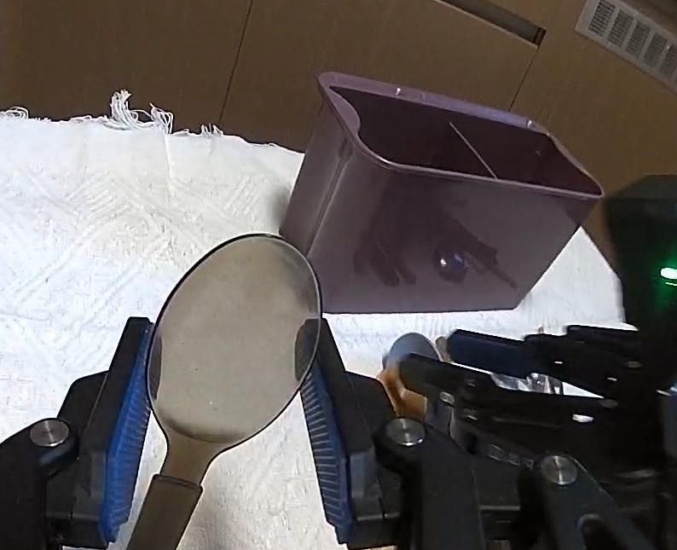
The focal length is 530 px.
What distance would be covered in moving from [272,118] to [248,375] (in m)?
0.794

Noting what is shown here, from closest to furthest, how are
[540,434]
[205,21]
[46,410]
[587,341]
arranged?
[540,434] < [46,410] < [587,341] < [205,21]

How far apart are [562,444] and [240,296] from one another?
0.122 m

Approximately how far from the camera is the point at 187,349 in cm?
11.9

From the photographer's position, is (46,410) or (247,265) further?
(46,410)

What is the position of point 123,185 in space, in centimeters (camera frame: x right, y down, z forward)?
(-13.5, -5.5, 30.9)

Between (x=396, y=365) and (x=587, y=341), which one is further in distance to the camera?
(x=396, y=365)

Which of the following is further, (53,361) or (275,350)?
(53,361)

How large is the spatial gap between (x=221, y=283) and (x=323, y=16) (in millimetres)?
716

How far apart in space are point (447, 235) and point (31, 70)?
36.98 inches

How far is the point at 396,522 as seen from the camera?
0.246 ft

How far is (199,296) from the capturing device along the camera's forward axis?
12.6cm

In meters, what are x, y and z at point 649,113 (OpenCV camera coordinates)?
(0.539, -0.239, 0.746)

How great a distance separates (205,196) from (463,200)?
16.7cm

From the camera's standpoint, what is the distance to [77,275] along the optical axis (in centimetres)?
24.8

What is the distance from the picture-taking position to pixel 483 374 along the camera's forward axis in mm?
226

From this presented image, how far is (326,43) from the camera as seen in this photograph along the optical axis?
29.80 inches

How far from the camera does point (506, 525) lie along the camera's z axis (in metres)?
0.076

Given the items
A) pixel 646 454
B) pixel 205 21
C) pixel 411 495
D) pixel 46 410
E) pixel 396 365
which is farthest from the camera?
pixel 205 21

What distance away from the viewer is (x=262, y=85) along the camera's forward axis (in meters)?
0.818

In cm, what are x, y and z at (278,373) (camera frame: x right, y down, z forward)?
(-1.3, 2.3, 11.9)

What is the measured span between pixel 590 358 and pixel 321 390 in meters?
0.177

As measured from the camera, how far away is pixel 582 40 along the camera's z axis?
0.693 m
